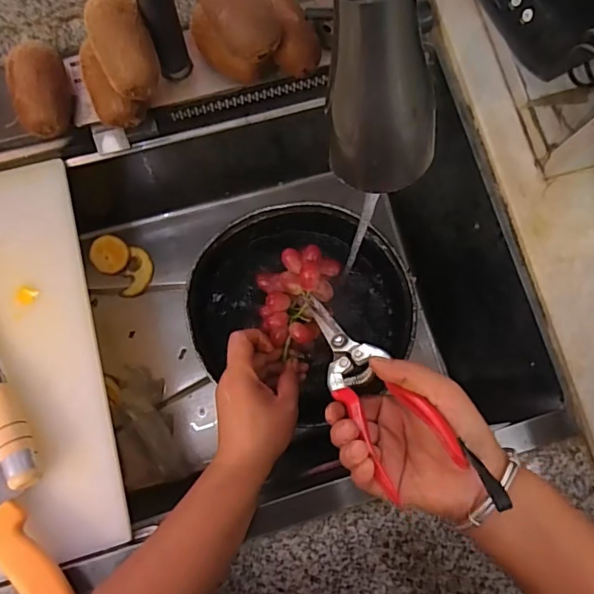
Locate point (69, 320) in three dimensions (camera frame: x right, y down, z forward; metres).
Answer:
(-0.203, 0.021, 0.441)

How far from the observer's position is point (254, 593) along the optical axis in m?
0.39

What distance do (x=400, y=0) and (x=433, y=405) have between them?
8.90 inches

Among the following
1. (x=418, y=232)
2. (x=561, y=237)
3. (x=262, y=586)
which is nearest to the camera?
(x=262, y=586)

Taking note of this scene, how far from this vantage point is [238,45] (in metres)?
0.40

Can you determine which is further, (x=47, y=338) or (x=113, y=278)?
(x=113, y=278)

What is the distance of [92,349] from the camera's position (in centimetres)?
43.9

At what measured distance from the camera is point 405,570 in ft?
1.30

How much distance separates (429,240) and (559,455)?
28.2cm

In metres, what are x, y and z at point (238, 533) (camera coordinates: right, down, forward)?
(-0.044, 0.177, 0.368)

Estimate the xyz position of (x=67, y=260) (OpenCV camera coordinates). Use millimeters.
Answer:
(-210, -33, 453)

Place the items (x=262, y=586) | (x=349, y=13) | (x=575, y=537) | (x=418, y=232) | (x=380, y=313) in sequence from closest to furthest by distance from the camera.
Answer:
(x=349, y=13) → (x=575, y=537) → (x=262, y=586) → (x=380, y=313) → (x=418, y=232)

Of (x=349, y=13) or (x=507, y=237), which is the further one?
(x=507, y=237)

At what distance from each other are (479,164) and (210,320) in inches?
12.63

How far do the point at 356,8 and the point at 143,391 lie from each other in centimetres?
51.5

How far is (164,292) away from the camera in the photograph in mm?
649

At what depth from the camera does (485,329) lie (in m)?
0.53

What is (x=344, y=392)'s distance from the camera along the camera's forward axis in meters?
0.35

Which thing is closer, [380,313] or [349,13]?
[349,13]

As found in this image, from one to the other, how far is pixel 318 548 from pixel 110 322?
40.5 centimetres

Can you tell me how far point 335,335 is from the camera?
383 mm

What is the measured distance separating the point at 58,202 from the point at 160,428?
28.2cm

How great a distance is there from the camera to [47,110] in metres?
0.41
